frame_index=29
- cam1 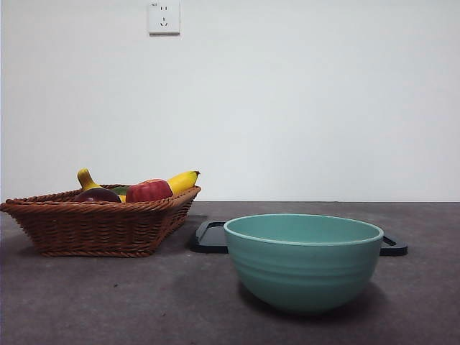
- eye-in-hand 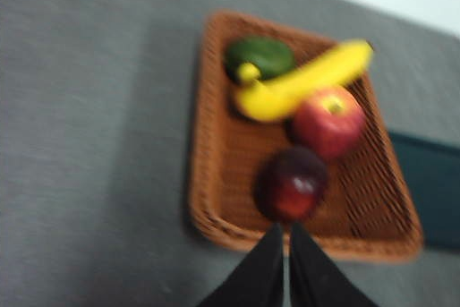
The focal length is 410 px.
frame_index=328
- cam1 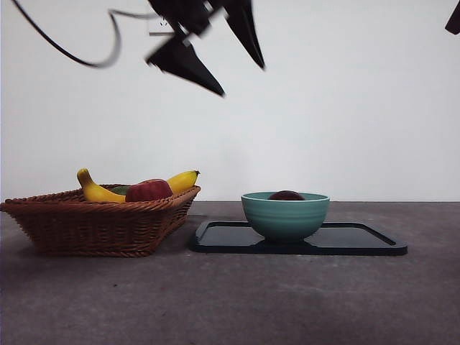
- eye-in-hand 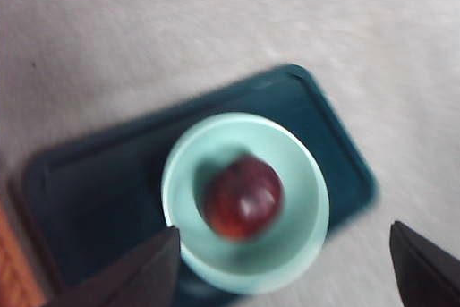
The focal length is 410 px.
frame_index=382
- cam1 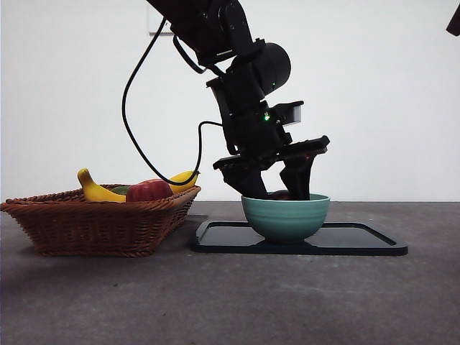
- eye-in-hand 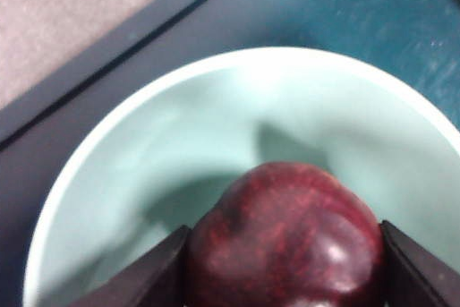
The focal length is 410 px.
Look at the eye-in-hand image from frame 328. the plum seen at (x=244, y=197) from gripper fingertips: 7 inches
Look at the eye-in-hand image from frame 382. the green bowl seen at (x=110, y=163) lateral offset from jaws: 2 inches to the left
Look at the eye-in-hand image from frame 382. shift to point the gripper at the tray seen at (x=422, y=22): 2 inches to the right, 2 inches up
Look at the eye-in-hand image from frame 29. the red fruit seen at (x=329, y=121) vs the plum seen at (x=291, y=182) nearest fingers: The plum
